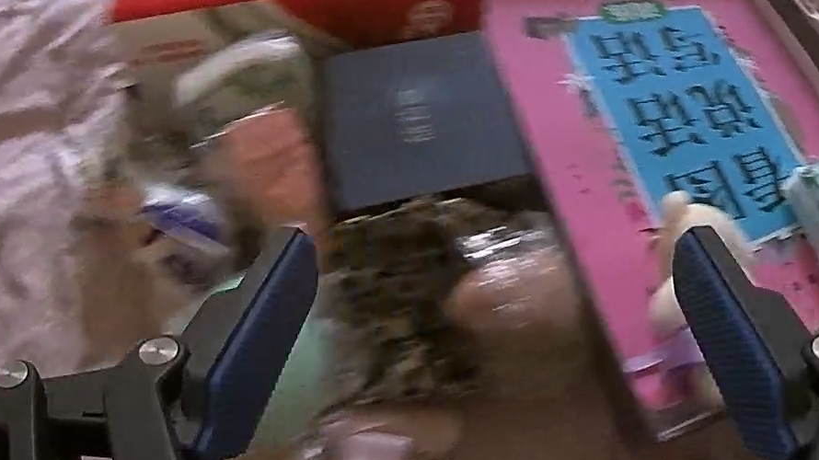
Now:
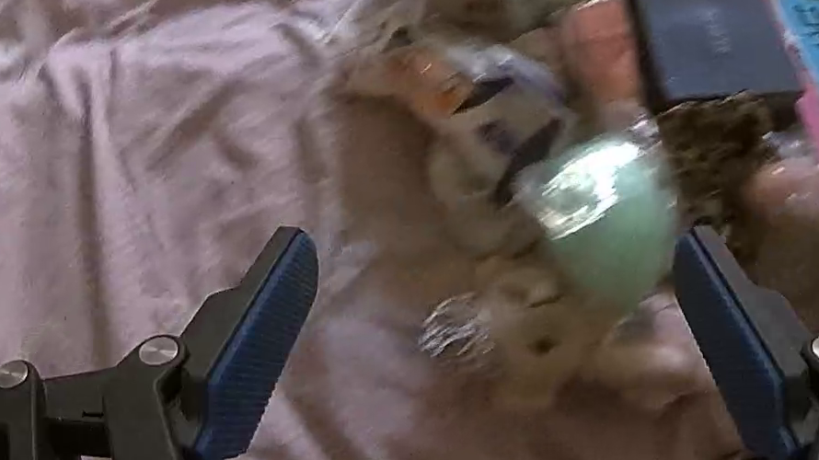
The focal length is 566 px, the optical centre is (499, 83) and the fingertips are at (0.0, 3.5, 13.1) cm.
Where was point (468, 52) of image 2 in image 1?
[155, 182]
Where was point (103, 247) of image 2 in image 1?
out of view
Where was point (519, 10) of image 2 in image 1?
[196, 130]
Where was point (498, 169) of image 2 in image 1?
[187, 299]
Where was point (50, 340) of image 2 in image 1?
out of view
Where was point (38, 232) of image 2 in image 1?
out of view
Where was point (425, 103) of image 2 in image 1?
[127, 235]
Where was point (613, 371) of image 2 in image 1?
out of view
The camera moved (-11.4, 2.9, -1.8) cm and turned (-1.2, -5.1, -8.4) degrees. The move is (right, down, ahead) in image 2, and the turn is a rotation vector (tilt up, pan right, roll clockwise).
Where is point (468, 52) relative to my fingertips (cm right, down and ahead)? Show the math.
Match in image 1: (155, 182)
Lens distortion: too large to triangulate
Depth by eye ~ 22.5 cm
Right of the camera = (x - centre x) * depth / focal length = (468 - 499) * 22.5 / 566 = -1.2 cm
Down from the camera = (y - centre y) * depth / focal length = (52 - 83) * 22.5 / 566 = -1.2 cm
Offset = (right, down, depth) - fingertips = (-1.2, -1.2, 22.5) - (0.0, 3.5, 13.1) = (-1.2, -4.7, 9.4) cm
Between the fingers? no
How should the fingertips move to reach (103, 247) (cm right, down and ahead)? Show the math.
Match in image 1: out of view, so can't triangulate
Depth by eye ~ 18.1 cm
Right of the camera ~ -16.0 cm
Down from the camera ~ 6.7 cm
Offset = (right, down, depth) - fingertips = (-16.0, 6.7, 18.1) - (0.0, 3.5, 13.1) = (-16.0, 3.2, 5.0) cm
Between the fingers? no
